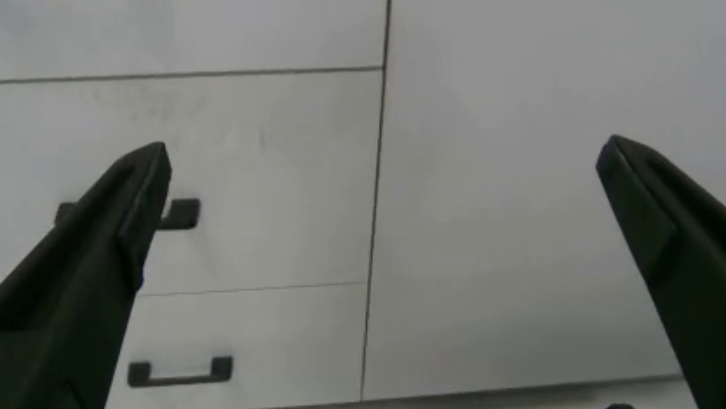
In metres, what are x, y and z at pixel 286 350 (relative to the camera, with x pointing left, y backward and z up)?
(0.077, -0.567, -0.146)

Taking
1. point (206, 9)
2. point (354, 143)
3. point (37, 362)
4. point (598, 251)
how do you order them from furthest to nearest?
point (598, 251), point (354, 143), point (206, 9), point (37, 362)

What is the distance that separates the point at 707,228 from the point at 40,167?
0.400 meters

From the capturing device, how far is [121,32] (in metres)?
0.324

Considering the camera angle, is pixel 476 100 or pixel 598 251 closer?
pixel 476 100

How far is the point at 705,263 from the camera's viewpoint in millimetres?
95

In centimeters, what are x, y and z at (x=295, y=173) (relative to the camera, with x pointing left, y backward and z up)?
(5.0, -41.2, 2.3)

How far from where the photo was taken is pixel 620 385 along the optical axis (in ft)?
2.581

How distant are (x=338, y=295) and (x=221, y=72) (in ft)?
0.793

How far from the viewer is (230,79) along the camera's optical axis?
1.158 ft

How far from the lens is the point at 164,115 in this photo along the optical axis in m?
0.365

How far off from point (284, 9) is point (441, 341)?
38.8cm

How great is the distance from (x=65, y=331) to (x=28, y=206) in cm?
38.3

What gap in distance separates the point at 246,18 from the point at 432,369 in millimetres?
440

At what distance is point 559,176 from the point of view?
448 mm

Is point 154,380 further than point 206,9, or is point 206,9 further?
point 154,380

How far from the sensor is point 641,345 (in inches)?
25.51

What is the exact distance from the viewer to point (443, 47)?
35.6cm

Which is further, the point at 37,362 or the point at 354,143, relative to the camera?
the point at 354,143

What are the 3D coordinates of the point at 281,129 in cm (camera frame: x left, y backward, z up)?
(5.6, -38.4, 5.1)

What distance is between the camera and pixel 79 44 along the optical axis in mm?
326

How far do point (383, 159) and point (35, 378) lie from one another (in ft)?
1.150

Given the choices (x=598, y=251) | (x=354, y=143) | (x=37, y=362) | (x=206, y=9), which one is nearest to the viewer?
(x=37, y=362)
